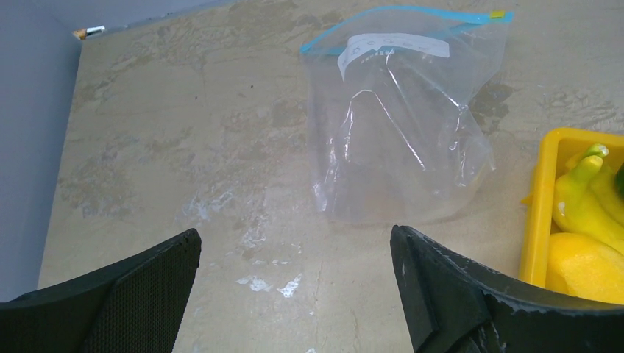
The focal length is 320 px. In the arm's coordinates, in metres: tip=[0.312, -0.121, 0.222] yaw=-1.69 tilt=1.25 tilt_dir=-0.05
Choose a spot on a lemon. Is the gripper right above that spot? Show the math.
Lemon: at (586, 264)
Where the gripper would land: (342, 277)
Offset right in the picture ≈ 0.201 m
Offset up in the picture ≈ 0.001 m
Picture right, in the arm's axes = (cos(yaw), sin(yaw)) = (cos(-1.69), sin(-1.69)) = (-0.119, -0.993)
Picture up, in the arm's axes = (-sin(yaw), cos(yaw)) = (0.993, -0.119)
Move = offset right × picture right + offset up × picture up = 0.201 × (-0.119, -0.993) + 0.001 × (0.993, -0.119) = (-0.023, -0.200) m
New position = tip + move = (0.312, -0.121) + (-0.023, -0.200) = (0.289, -0.321) m
Length of the move = √((-0.023)² + (-0.200)²) = 0.201 m
Lined up (within 0.02 m)? 0.201 ≥ 0.02, so no
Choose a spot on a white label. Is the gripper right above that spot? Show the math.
White label: at (363, 43)
Where the gripper would land: (342, 277)
Offset right in the picture ≈ 0.037 m
Offset up in the picture ≈ 0.200 m
Picture right, in the arm's axes = (cos(yaw), sin(yaw)) = (cos(-1.69), sin(-1.69)) = (-0.119, -0.993)
Picture up, in the arm's axes = (-sin(yaw), cos(yaw)) = (0.993, -0.119)
Move = offset right × picture right + offset up × picture up = 0.037 × (-0.119, -0.993) + 0.200 × (0.993, -0.119) = (0.194, -0.061) m
New position = tip + move = (0.312, -0.121) + (0.194, -0.061) = (0.506, -0.182) m
Length of the move = √(0.194² + (-0.061)²) = 0.203 m
Lined up (within 0.02 m)? 0.203 ≥ 0.02, so no
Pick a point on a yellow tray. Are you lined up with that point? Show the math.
Yellow tray: at (566, 141)
Where the gripper would land: (342, 277)
Offset right in the picture ≈ 0.213 m
Offset up in the picture ≈ 0.108 m
Picture right, in the arm's axes = (cos(yaw), sin(yaw)) = (cos(-1.69), sin(-1.69)) = (-0.119, -0.993)
Picture up, in the arm's axes = (-sin(yaw), cos(yaw)) = (0.993, -0.119)
Move = offset right × picture right + offset up × picture up = 0.213 × (-0.119, -0.993) + 0.108 × (0.993, -0.119) = (0.082, -0.224) m
New position = tip + move = (0.312, -0.121) + (0.082, -0.224) = (0.394, -0.345) m
Length of the move = √(0.082² + (-0.224)²) = 0.239 m
Lined up (within 0.02 m)? 0.239 ≥ 0.02, so no
